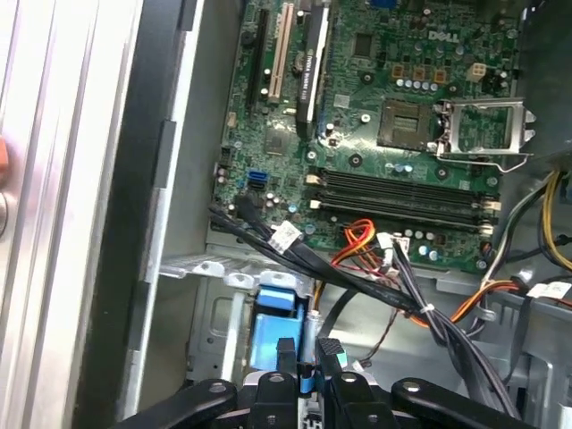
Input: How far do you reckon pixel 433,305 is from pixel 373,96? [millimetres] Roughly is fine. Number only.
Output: 192
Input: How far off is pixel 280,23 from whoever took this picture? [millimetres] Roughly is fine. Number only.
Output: 313
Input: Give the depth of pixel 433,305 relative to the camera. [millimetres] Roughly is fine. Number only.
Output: 313
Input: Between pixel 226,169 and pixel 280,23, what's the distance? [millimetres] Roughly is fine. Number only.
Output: 138
